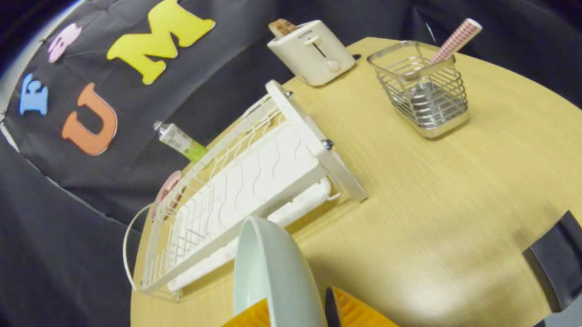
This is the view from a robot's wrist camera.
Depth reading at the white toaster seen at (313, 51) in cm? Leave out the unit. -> 43.3
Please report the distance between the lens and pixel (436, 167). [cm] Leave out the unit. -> 20.2
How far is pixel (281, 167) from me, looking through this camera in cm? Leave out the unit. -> 34.4
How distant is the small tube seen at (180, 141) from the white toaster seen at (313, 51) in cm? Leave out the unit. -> 42.7
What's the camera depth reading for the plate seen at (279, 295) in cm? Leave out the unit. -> 8.1
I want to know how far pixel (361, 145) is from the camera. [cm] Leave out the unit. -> 29.8
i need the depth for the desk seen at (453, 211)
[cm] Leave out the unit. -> 15.9
